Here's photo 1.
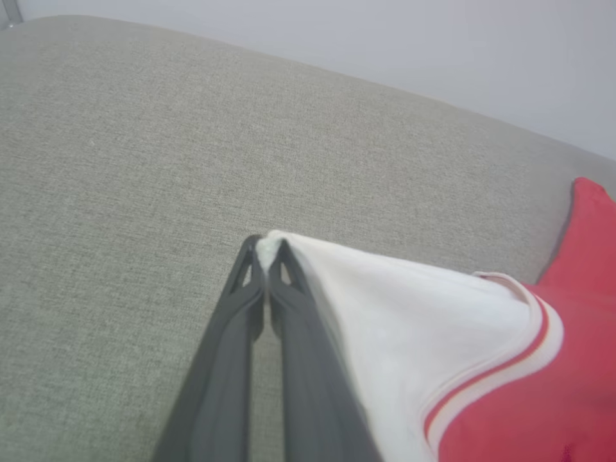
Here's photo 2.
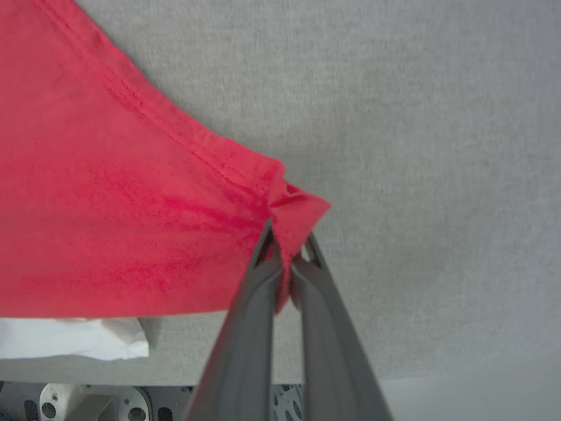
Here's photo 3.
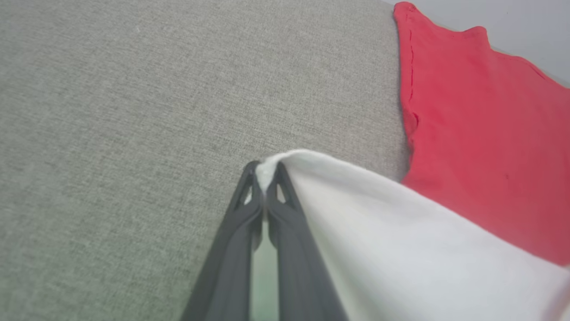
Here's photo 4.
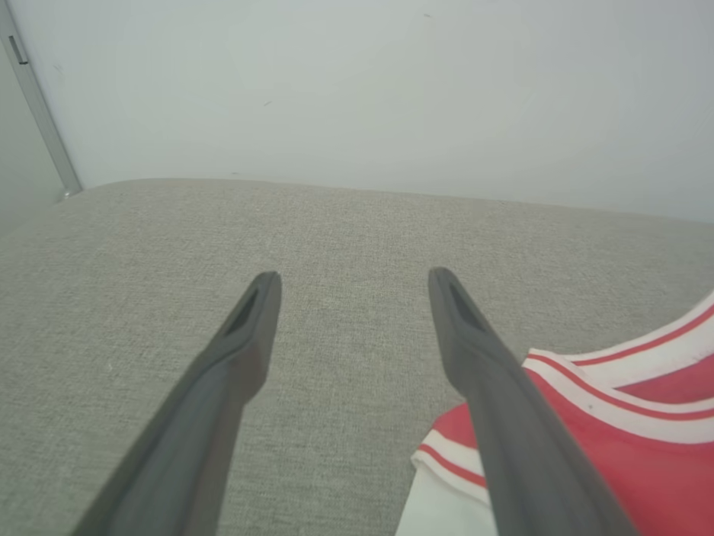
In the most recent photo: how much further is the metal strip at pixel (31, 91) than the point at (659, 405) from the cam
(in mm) About 348 mm
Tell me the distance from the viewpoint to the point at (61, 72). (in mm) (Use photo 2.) About 161 mm
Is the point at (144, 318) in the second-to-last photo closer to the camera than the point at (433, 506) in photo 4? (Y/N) Y
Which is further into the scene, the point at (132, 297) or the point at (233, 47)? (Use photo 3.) The point at (233, 47)
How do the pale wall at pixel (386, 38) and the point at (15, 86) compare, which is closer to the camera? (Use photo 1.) The point at (15, 86)
